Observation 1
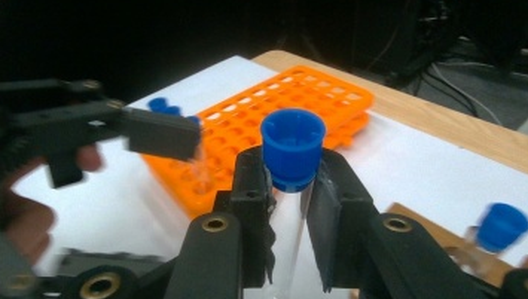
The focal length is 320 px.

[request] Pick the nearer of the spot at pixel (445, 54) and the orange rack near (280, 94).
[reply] the orange rack near (280, 94)
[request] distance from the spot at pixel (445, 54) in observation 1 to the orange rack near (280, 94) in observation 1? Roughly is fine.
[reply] about 184 cm
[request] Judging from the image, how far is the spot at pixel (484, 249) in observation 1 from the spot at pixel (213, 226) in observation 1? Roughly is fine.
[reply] about 14 cm
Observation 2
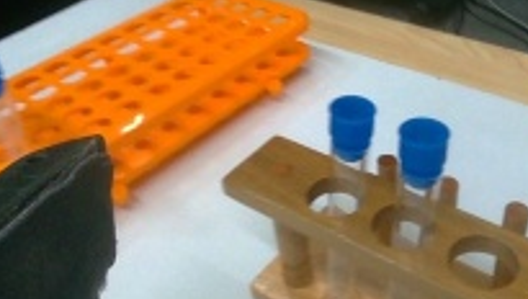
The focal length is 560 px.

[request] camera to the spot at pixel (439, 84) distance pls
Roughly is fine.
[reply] about 40 cm
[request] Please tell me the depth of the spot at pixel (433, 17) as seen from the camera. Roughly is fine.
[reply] about 166 cm
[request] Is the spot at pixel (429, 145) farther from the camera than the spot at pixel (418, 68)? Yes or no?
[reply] no
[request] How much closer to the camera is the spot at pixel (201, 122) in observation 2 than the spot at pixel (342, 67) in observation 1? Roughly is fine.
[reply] 117 cm
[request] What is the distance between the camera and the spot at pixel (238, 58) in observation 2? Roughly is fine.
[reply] about 38 cm
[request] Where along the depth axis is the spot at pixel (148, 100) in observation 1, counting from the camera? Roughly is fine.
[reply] about 50 cm
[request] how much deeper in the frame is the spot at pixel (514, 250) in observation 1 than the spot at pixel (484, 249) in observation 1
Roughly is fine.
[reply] about 11 cm
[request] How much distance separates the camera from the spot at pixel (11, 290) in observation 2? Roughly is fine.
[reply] about 7 cm
